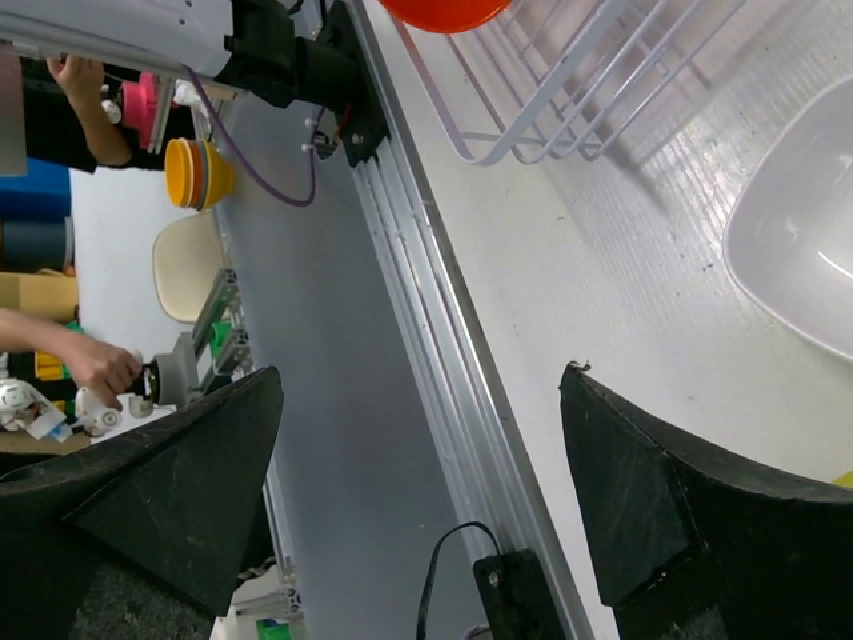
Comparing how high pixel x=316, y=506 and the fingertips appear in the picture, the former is lower.
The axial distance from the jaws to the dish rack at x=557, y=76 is 15 cm.
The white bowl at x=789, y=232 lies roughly 20 cm from the fingertips.
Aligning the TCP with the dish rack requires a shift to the right.
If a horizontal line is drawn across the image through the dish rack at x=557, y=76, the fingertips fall below it.
